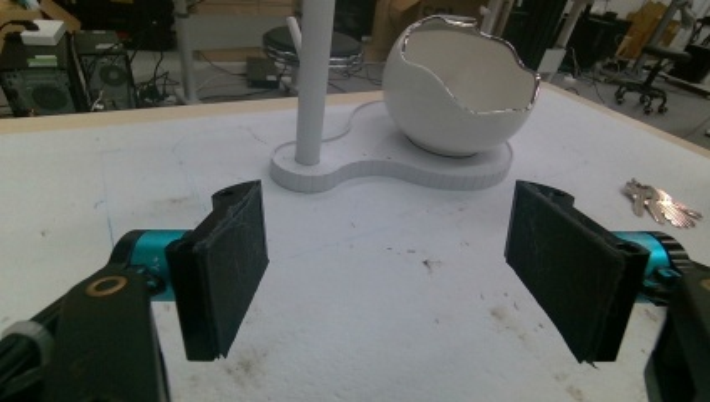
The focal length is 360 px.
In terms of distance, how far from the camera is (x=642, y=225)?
316 millimetres

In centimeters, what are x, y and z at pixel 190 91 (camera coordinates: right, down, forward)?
(-77.3, -51.4, 169.3)

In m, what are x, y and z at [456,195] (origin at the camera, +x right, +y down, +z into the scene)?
(0.086, -0.005, 0.310)

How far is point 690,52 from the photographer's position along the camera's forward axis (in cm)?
305.1

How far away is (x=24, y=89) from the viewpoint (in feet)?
3.605

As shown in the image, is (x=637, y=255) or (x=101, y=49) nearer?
(x=637, y=255)

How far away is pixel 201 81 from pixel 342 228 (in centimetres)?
208.4

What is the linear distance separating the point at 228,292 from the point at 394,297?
147 mm

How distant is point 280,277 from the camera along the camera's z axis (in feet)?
0.697

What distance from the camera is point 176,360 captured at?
0.165 metres

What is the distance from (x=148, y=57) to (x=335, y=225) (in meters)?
2.433

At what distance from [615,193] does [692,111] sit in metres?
3.534

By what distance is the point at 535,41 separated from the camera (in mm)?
2289

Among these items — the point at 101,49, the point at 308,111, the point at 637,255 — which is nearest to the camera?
the point at 637,255

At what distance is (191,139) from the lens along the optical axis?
12.64 inches

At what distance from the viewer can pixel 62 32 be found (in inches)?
52.16

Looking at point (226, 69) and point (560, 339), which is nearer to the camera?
point (560, 339)
